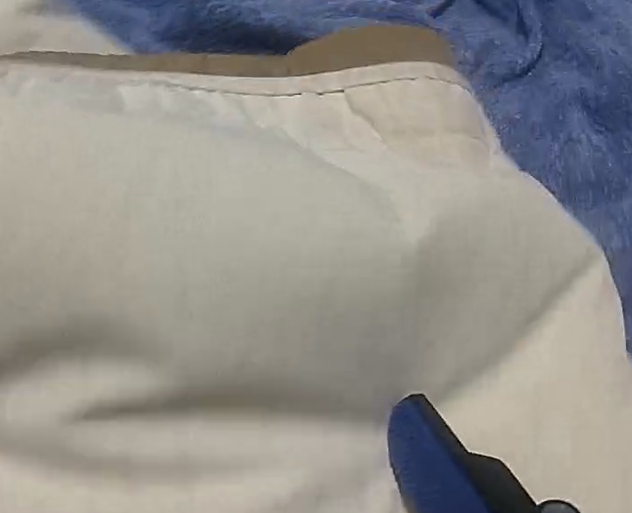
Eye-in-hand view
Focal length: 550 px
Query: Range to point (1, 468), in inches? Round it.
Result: ~4 inches.
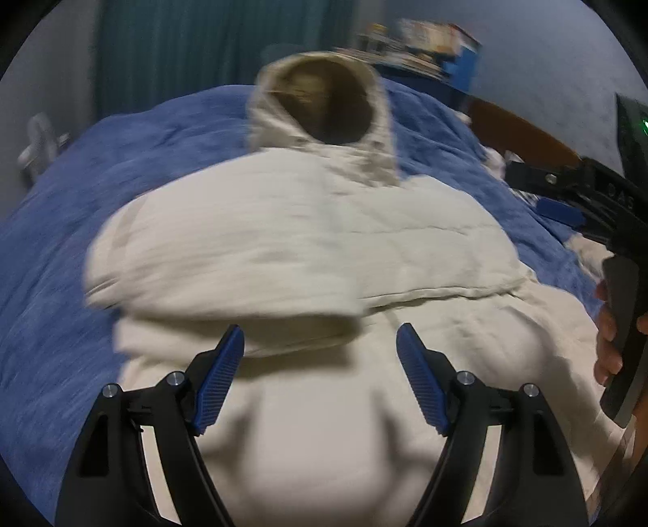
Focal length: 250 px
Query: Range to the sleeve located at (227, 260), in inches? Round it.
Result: ~5 inches.
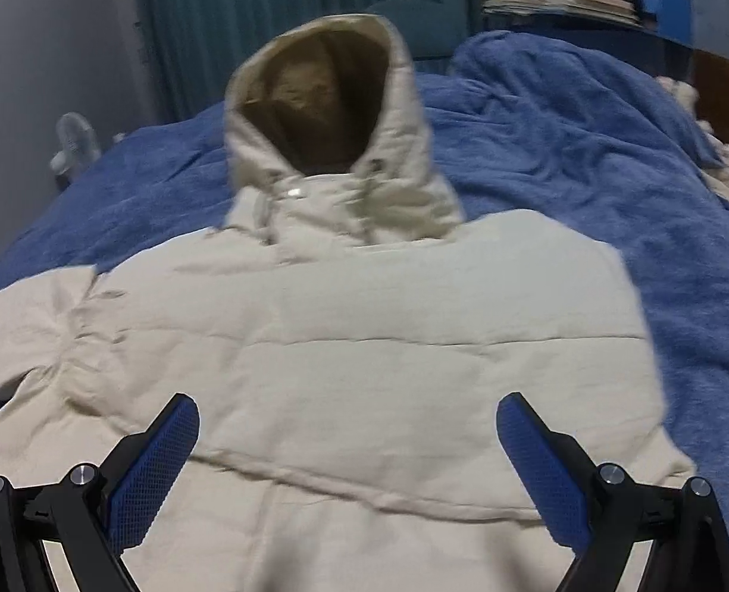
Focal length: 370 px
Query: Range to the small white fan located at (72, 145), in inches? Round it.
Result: ~50 inches.
